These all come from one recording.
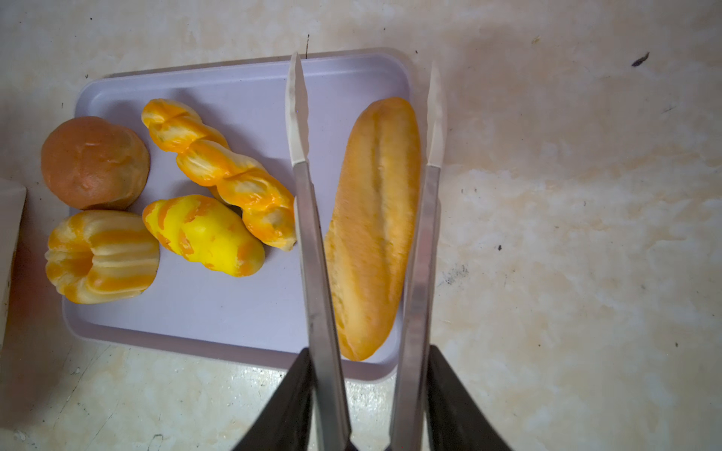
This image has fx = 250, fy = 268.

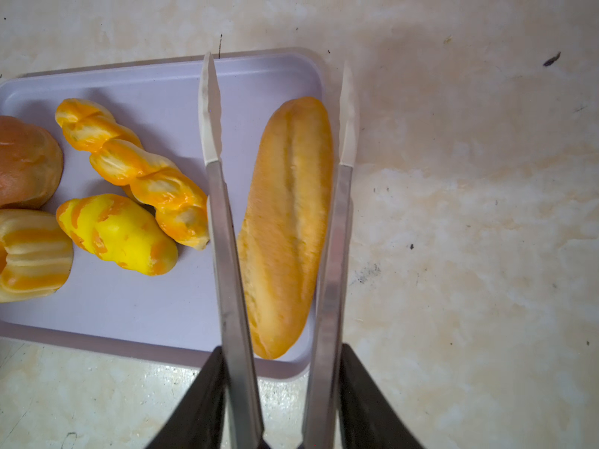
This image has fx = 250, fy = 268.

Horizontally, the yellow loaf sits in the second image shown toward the left.
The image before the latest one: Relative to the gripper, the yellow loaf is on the left.
